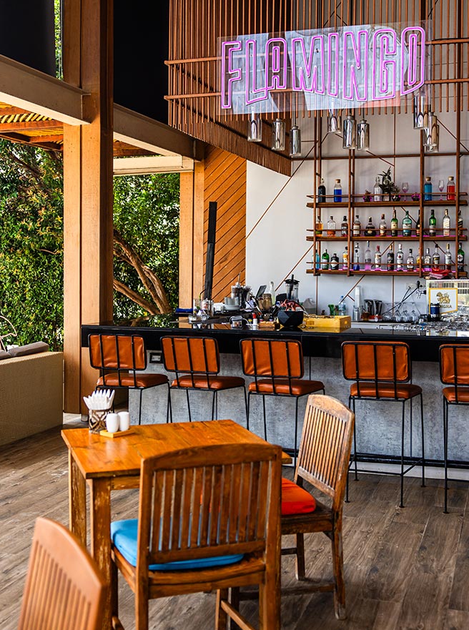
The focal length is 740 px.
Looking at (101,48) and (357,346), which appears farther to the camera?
(101,48)

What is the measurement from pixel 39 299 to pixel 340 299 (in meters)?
6.26

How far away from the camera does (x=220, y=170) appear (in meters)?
10.8

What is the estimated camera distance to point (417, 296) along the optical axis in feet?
30.2

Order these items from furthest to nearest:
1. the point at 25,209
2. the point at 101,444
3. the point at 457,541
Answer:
the point at 25,209 → the point at 457,541 → the point at 101,444

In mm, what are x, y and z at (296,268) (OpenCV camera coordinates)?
(813, -611, 9772)

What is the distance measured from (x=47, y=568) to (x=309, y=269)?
8179mm

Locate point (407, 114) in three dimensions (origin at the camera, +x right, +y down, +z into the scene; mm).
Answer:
(2154, -2487, 9224)

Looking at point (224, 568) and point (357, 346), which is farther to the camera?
point (357, 346)

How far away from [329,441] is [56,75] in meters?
5.46

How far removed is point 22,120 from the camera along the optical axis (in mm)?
8032

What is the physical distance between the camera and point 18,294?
524 inches

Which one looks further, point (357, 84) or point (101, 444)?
point (357, 84)

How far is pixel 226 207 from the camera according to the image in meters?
10.7

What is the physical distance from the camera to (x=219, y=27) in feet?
22.5

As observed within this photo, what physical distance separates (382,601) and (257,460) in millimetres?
1466

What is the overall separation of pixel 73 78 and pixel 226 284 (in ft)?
13.8

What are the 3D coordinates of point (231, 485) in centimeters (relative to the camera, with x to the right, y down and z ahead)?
(-1, 56, 246)

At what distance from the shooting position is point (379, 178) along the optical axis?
9299 mm

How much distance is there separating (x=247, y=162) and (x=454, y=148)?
2.80 meters

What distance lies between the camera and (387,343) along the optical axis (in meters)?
4.92

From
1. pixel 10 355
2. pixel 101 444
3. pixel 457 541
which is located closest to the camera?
pixel 101 444

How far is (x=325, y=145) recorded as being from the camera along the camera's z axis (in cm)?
959
